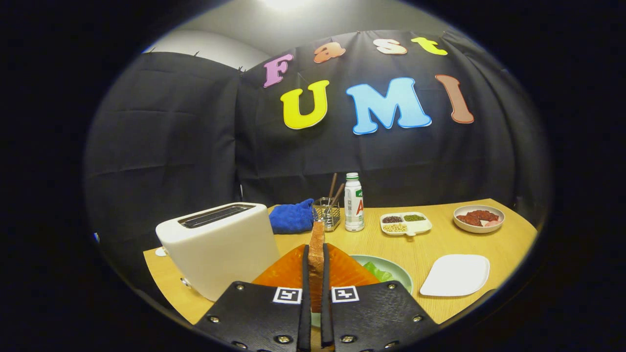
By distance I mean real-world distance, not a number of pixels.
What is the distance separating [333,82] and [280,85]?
374mm

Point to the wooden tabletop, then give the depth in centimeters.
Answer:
(430, 244), 30.2 centimeters

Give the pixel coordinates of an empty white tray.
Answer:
[457, 275]

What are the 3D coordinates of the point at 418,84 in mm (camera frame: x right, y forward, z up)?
(465, 487, 515)

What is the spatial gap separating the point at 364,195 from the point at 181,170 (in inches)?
41.62

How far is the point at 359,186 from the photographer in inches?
18.39

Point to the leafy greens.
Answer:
(379,271)

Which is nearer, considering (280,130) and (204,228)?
(204,228)

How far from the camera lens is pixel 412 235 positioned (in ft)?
1.176

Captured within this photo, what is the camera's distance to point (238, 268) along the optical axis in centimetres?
21.4

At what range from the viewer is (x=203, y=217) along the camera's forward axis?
0.739 ft

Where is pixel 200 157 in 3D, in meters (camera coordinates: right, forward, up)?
(-0.762, 0.834, 0.185)

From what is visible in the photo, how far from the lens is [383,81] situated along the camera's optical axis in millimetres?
565

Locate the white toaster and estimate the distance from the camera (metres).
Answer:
[220, 244], 0.193 metres

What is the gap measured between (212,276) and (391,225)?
48.2cm

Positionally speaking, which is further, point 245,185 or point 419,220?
point 245,185

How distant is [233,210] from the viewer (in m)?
0.274

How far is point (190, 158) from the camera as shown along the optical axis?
773mm

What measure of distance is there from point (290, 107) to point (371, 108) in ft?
1.502

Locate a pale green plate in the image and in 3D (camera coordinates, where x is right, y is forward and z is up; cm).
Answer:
(399,274), at (14.2, 20.7, -18.2)

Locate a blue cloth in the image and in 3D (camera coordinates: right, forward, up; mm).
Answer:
(293, 216), at (-82, 528, -132)

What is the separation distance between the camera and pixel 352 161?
69.9 centimetres

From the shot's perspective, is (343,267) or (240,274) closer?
(343,267)
